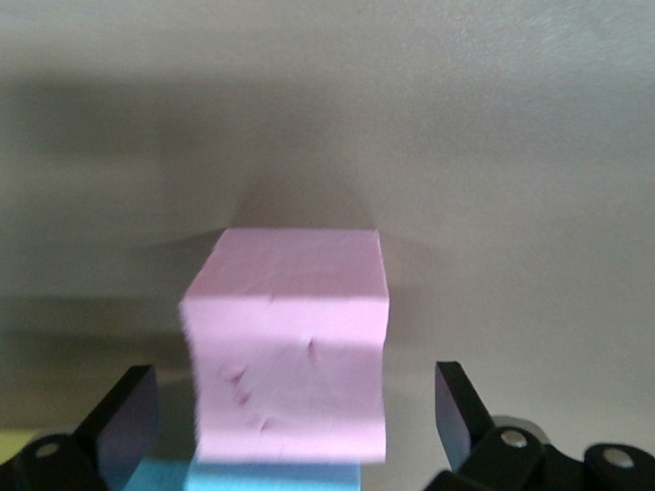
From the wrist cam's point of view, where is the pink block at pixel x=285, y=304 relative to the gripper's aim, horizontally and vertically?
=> Left: 2 millimetres, up: 33 millimetres
